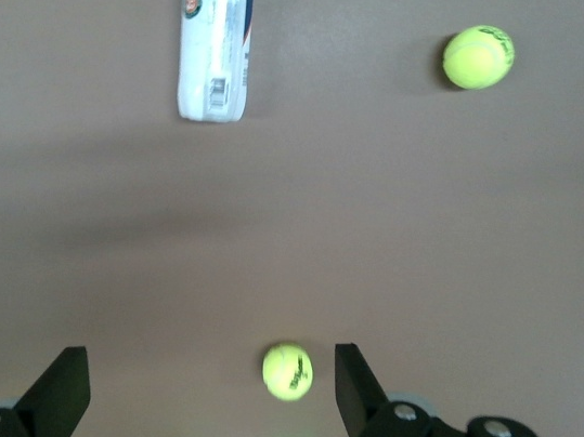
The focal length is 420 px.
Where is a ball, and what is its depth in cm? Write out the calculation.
Location: (479, 55)
Endpoints: (465, 31), (492, 85)
Apparent span = sqrt((492 - 465)**2 + (85 - 31)**2) = 60 px
Real span ~ 6.6 cm
Depth = focal length * real span / apparent span = 420 * 6.6 / 60 = 46.2 cm
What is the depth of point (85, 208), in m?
0.534
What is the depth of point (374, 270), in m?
0.564
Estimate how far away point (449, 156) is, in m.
0.521
